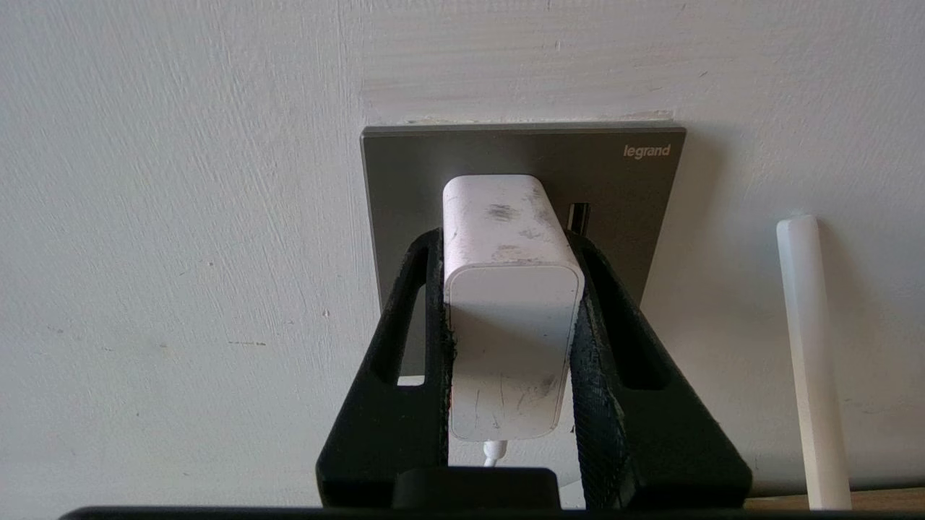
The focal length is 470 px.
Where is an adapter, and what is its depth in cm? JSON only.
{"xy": [510, 302], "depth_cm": 10.0}
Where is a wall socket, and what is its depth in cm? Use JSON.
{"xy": [524, 154], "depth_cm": 12.6}
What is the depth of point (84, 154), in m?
0.128
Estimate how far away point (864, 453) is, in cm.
21.9
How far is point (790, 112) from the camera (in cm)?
12.9
